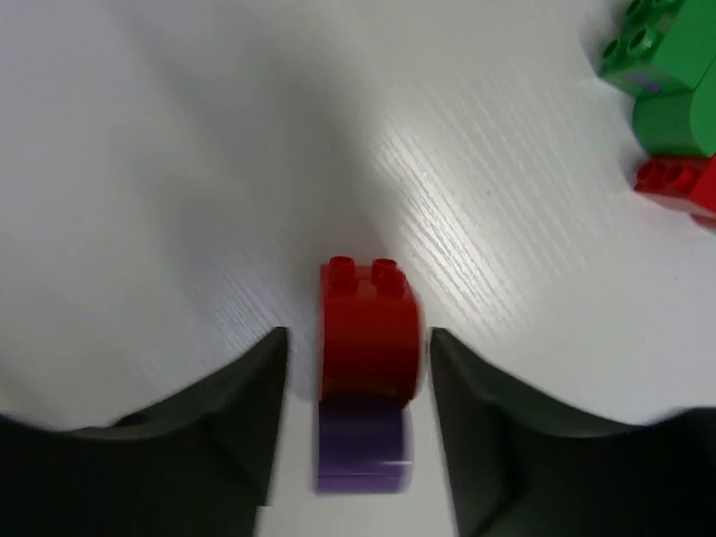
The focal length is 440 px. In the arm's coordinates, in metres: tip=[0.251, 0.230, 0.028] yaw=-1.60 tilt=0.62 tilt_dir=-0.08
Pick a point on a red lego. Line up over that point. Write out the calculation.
Red lego: pixel (371, 323)
Where the gripper would land: (357, 337)
Error right in the picture ≈ 0.004 m
Error up in the picture ≈ 0.010 m
Picture right, in the arm's axes = (cos(yaw), sin(yaw)) = (cos(-1.60), sin(-1.60)) = (-0.029, -1.000)
Picture up, in the arm's axes = (-sin(yaw), cos(yaw)) = (1.000, -0.029)
Move = error right × picture right + error up × picture up = 0.004 × (-0.029, -1.000) + 0.010 × (1.000, -0.029) = (0.010, -0.004) m
New position = tip + move = (0.251, 0.230) + (0.010, -0.004) = (0.261, 0.226) m
Distance to move = √(0.010² + (-0.004)²) = 0.011 m
Lined up before the move (within 0.02 m)? 0.011 < 0.02, so yes
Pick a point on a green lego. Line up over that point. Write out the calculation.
Green lego: pixel (662, 53)
Where the gripper would land: (357, 337)
Error right in the picture ≈ 0.101 m
Error up in the picture ≈ 0.093 m
Picture right, in the arm's axes = (cos(yaw), sin(yaw)) = (cos(-1.60), sin(-1.60)) = (-0.029, -1.000)
Picture up, in the arm's axes = (-sin(yaw), cos(yaw)) = (1.000, -0.029)
Move = error right × picture right + error up × picture up = 0.101 × (-0.029, -1.000) + 0.093 × (1.000, -0.029) = (0.090, -0.104) m
New position = tip + move = (0.251, 0.230) + (0.090, -0.104) = (0.341, 0.126) m
Distance to move = √(0.090² + (-0.104)²) = 0.138 m
Lined up before the move (within 0.02 m)? 0.138 ≥ 0.02, so no
